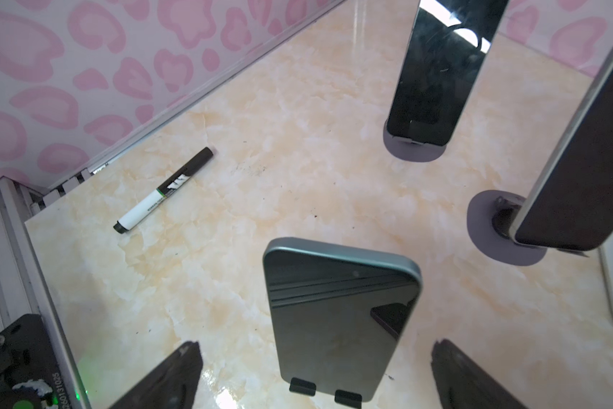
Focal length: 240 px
side-to-side offset of the phone at (x=454, y=29) from fingertips
Give it in inches. No need to be exact. Format: JSON Use signs: + is left. Answer: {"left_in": -5}
How far does the arm still need to advance before the fingertips are even with the phone at (x=454, y=29) in inches? No need to be exact. Format: JSON Answer: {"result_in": 8}
According to the camera on the gripper, do we move up or down to point at the phone at (x=454, y=29)? Format: JSON Answer: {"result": "up"}
